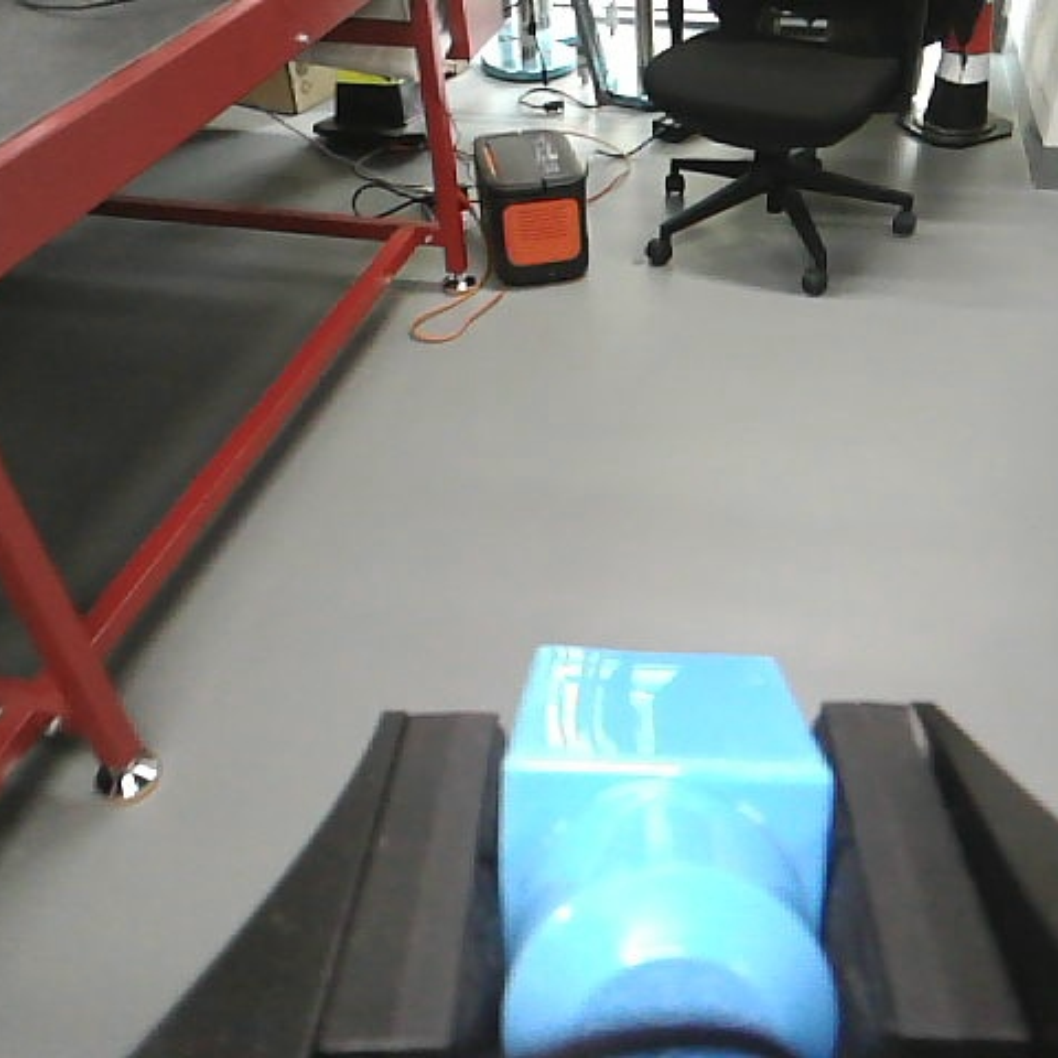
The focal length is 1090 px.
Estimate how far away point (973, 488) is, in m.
1.876
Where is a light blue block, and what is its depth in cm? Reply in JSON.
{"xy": [666, 776], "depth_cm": 9.6}
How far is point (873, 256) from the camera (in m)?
2.528
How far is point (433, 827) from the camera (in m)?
0.094
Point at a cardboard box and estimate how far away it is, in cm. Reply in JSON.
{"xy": [314, 89], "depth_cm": 327.1}
